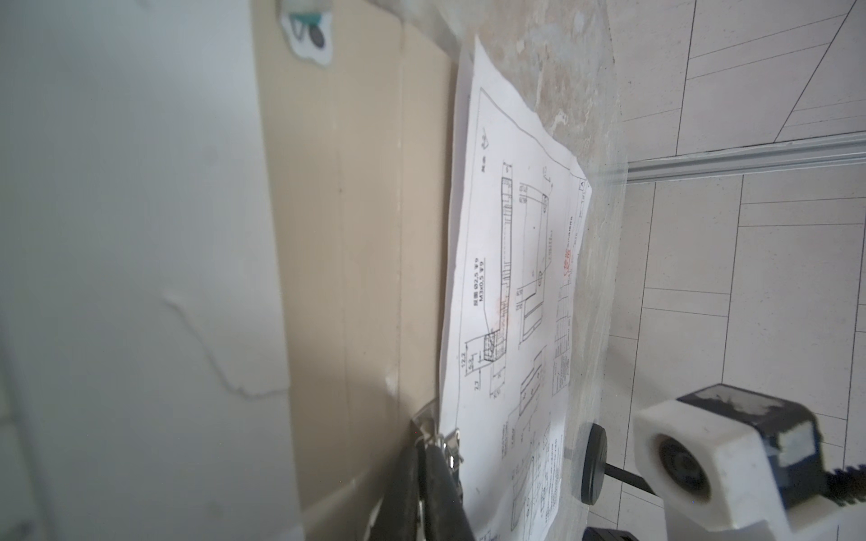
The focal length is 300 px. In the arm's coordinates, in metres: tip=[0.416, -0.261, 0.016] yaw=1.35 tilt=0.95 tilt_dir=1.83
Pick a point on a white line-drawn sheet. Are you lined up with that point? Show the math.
White line-drawn sheet: at (521, 190)
Going straight down, the gripper lands at: (398, 452)
Offset right in the picture ≈ 0.075 m
Offset up in the picture ≈ 0.090 m
Picture right, in the arm's axes = (cos(yaw), sin(yaw)) = (cos(1.35), sin(1.35)) = (0.219, 0.976)
Picture up, in the arm's axes = (-sin(yaw), cos(yaw)) = (-0.976, 0.219)
Move = offset right · picture right + offset up · picture up = 0.075 · (0.219, 0.976) + 0.090 · (-0.976, 0.219) = (-0.071, 0.093) m
Target = tip + move = (0.416, -0.261) + (-0.071, 0.093) = (0.345, -0.168) m
Length of the move = √((-0.071)² + 0.093²) = 0.117 m
Lined up (within 0.02 m)? 0.117 ≥ 0.02, so no
